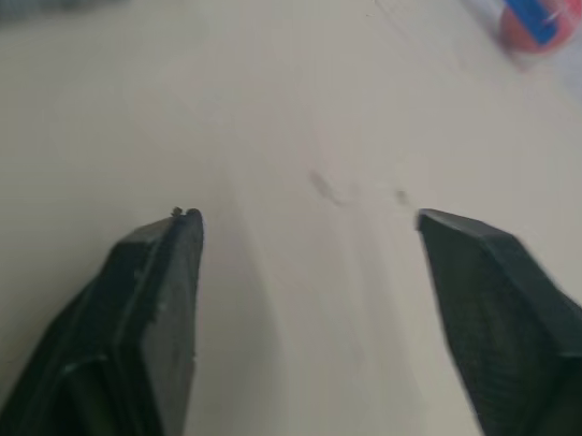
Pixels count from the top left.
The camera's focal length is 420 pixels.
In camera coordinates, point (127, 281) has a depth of 6.2 centimeters.
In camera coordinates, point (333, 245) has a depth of 15.6 centimeters.
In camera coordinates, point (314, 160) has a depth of 16.6 centimeters.
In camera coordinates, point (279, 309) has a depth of 12.9 centimeters.
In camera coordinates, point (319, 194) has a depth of 16.0 centimeters.
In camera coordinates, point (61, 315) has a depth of 6.0 centimeters.
